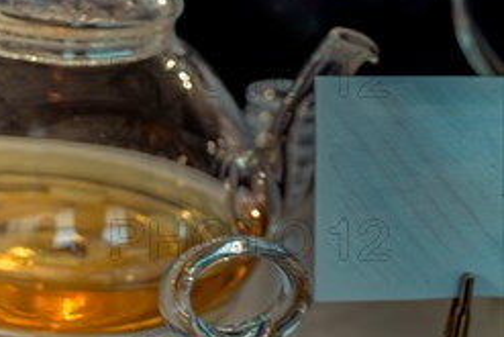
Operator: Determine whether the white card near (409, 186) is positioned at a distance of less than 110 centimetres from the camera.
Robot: Yep
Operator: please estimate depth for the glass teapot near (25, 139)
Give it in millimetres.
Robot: 819 millimetres
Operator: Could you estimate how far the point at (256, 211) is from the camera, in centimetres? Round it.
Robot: 84 centimetres
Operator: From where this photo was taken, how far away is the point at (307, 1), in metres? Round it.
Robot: 0.99 metres
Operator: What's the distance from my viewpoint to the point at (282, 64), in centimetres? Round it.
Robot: 100 centimetres
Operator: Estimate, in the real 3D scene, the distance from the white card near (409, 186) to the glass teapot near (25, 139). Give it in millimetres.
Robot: 128 millimetres
